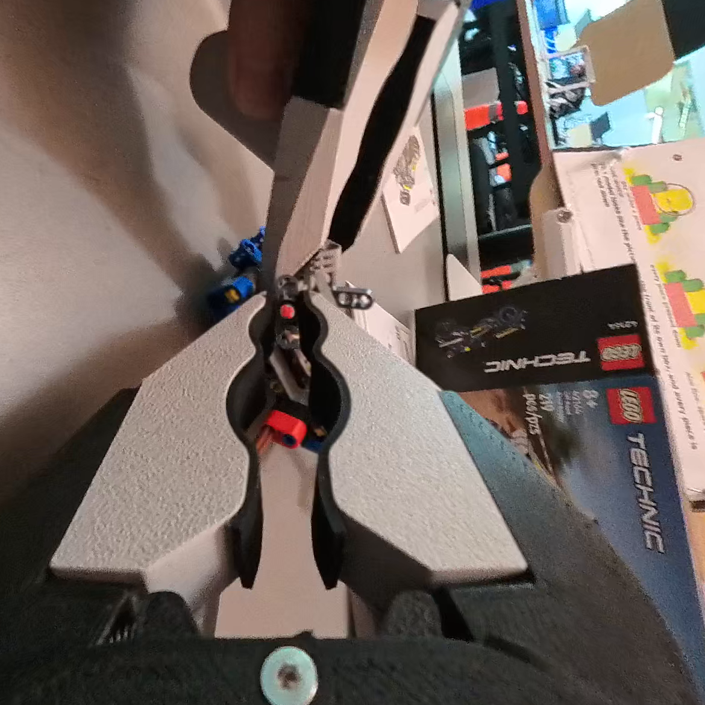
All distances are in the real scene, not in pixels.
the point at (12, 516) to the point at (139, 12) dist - 17 centimetres.
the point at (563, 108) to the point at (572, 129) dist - 311 centimetres.
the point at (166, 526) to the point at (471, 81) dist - 291 centimetres.
